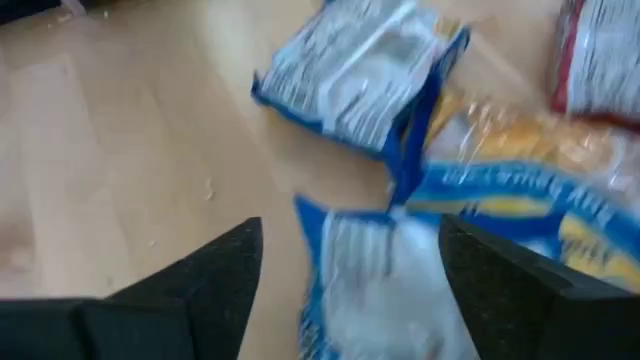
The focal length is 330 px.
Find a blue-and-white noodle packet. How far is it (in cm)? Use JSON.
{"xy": [345, 84], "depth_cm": 17.9}
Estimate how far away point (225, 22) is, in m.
0.25
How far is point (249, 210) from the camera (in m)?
0.19
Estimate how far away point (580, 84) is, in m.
0.19
